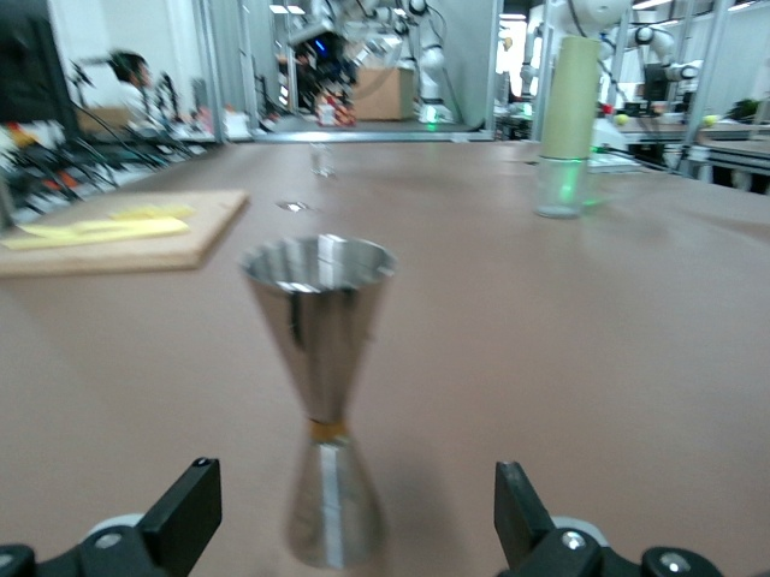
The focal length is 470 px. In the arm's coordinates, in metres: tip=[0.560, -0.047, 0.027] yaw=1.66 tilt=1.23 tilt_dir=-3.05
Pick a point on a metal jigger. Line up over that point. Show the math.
Metal jigger: at (335, 293)
Where the gripper would land: (360, 469)
Offset right in the image ≈ -0.002 m
Offset up in the image ≈ -0.013 m (measured parallel to the ground, though from here the point appears above the landing spot)
Image right, in the arm's axes = (cos(yaw), sin(yaw)) = (cos(1.66), sin(1.66)) = (-0.089, 0.996)
Image up, in the arm's axes = (-sin(yaw), cos(yaw)) = (-0.996, -0.089)
Move = offset right × image right + offset up × image up = -0.002 × (-0.089, 0.996) + (-0.013) × (-0.996, -0.089) = (0.013, -0.001) m
Target = tip + move = (0.560, -0.047) + (0.013, -0.001) = (0.573, -0.048) m
Distance to move = √(0.013² + (-0.001)²) = 0.013 m
Lined up already (within 0.02 m)? 0.013 < 0.02, so yes
